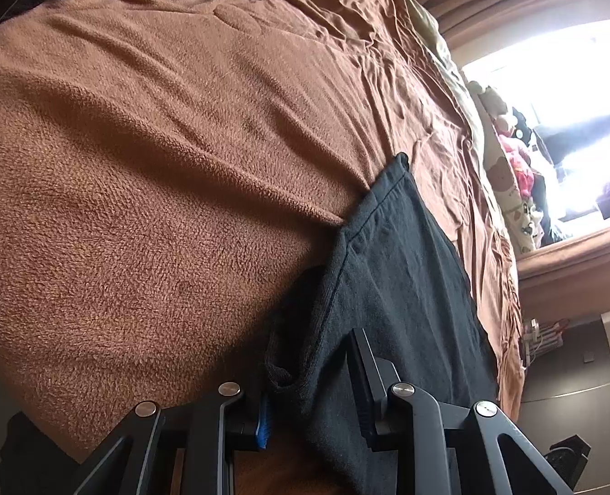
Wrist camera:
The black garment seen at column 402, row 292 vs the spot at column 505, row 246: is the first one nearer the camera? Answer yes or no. Yes.
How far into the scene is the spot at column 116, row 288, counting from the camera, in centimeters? 8.3 centimeters, roughly.
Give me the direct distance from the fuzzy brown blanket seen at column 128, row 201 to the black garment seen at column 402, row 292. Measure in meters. They're about 0.189 meters apart.
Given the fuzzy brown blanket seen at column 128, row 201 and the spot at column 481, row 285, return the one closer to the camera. The fuzzy brown blanket seen at column 128, row 201, by the look of it.
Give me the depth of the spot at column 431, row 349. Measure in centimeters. 21.2 centimeters from the camera.
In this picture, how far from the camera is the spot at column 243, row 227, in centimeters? The depth is 13.3 centimeters.
